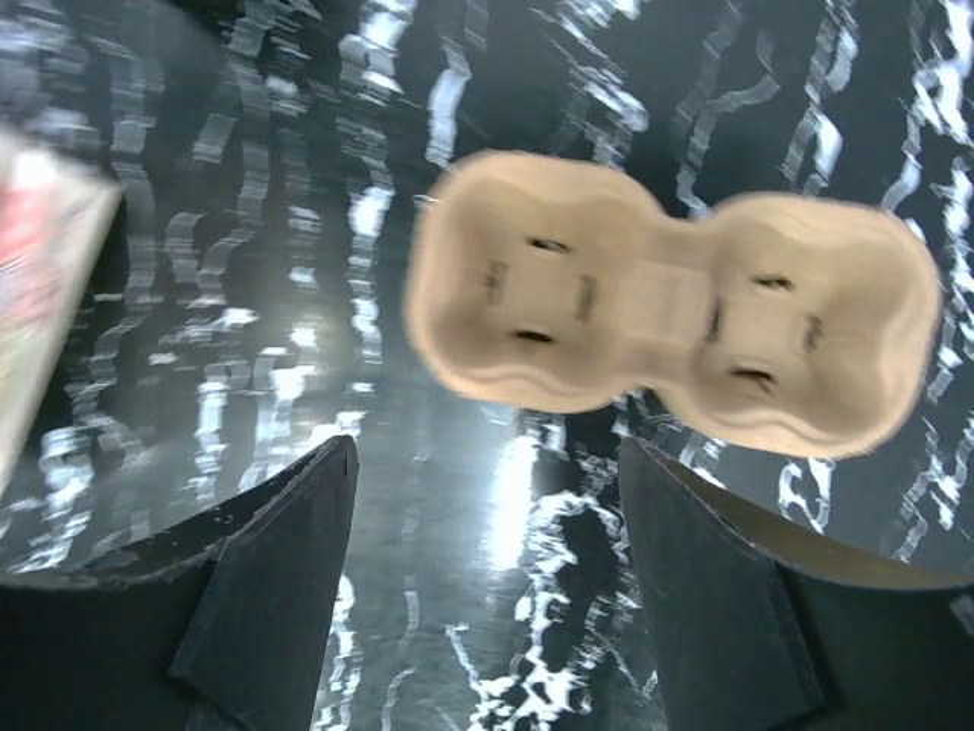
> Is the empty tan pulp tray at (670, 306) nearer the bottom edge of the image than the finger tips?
no
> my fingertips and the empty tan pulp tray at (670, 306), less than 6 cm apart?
no
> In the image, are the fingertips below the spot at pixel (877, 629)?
no
